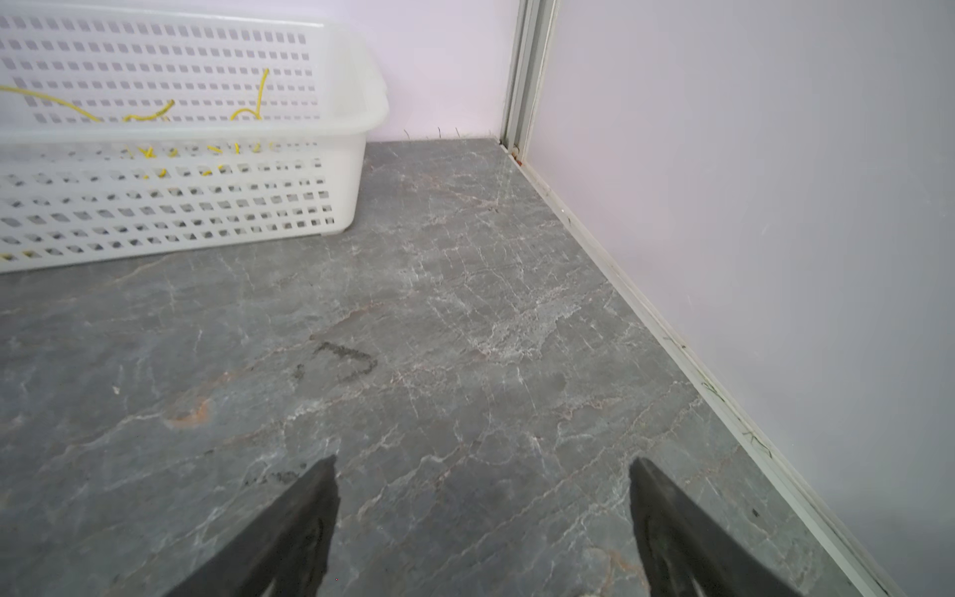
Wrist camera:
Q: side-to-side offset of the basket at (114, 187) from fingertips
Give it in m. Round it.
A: left 0.21
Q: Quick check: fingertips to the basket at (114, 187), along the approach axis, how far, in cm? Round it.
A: 14
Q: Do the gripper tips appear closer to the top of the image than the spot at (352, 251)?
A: no
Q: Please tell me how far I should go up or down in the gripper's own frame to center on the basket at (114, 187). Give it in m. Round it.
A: up 0.05
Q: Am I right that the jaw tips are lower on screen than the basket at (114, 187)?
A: yes
